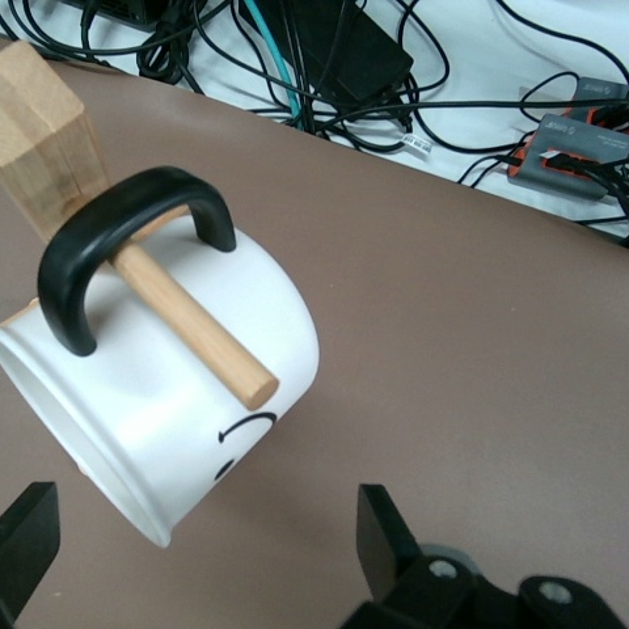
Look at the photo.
In my own camera frame, to point at the rack peg located at column 185, row 321 I have to go up.
The left-right offset of the rack peg located at column 185, row 321 with respect to the end effector is 2 mm to the left.
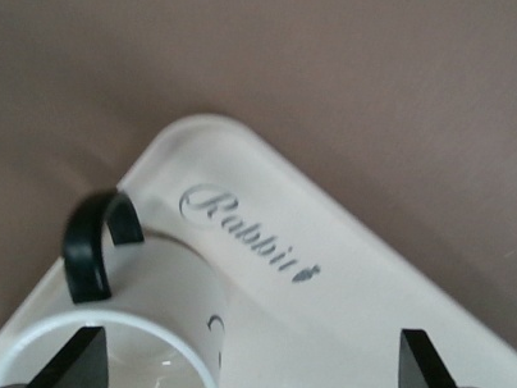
The left-right offset of the tray located at column 358, row 304 with respect to the end effector is 53 mm to the right.
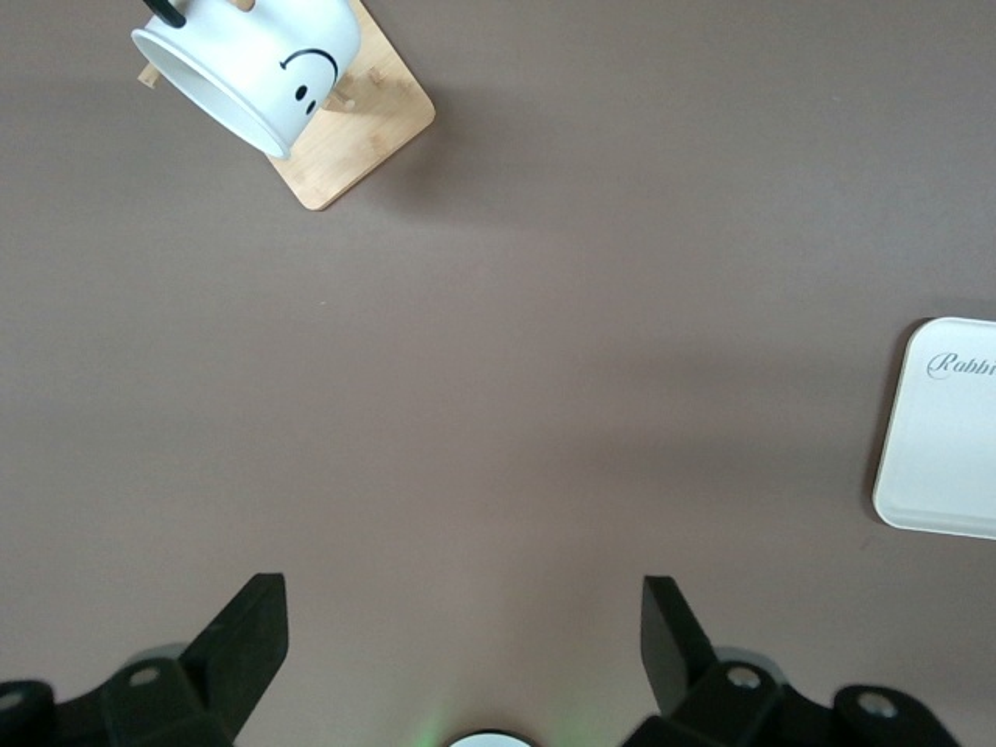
The left-right offset of the cup located at column 257, row 70 with respect to the end effector is 118 mm to the left.
